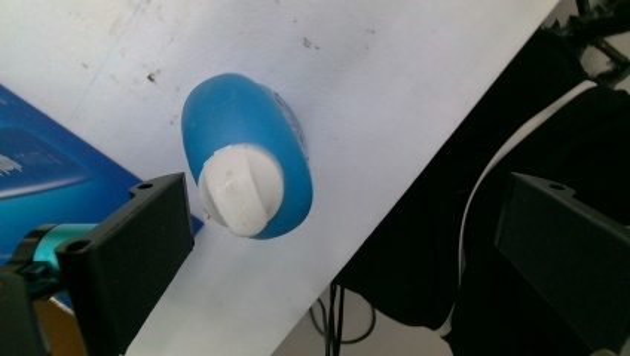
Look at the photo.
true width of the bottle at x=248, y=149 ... 52 millimetres
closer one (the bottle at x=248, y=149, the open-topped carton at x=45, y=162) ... The bottle
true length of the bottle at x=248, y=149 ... 80 millimetres
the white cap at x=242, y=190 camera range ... 114 millimetres
